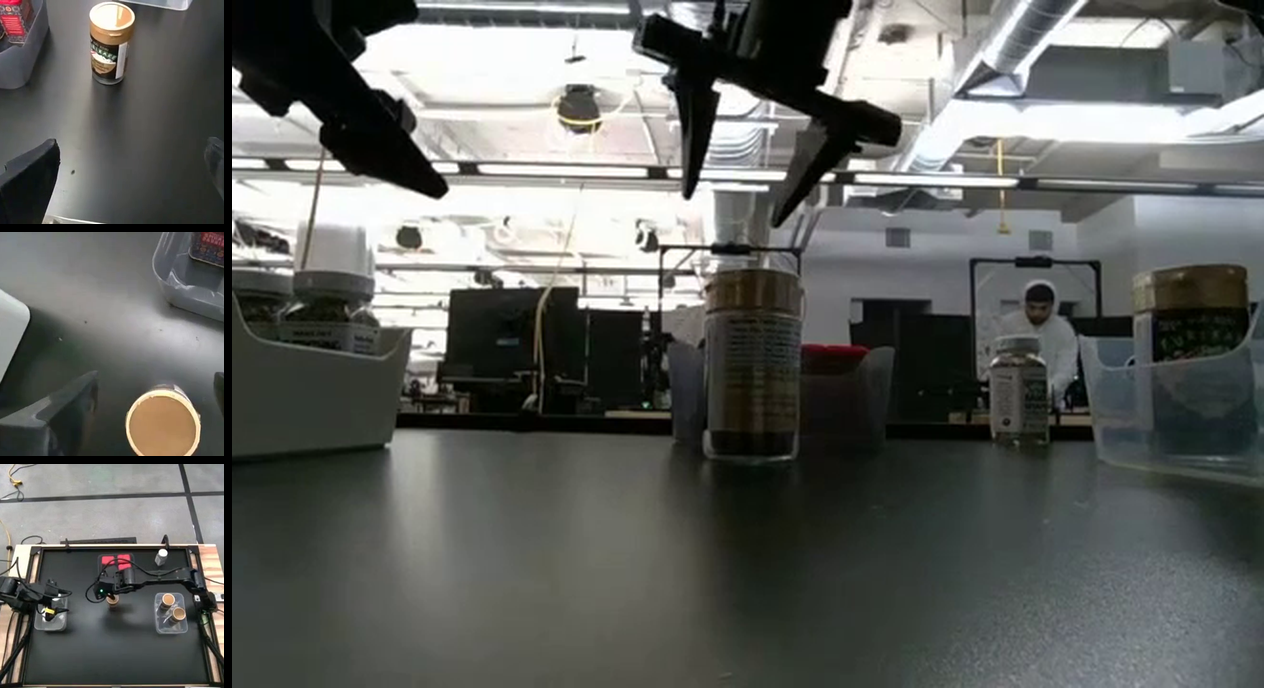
(1) distance from fingertips to the lid at 162,423?
Solution: 6 cm
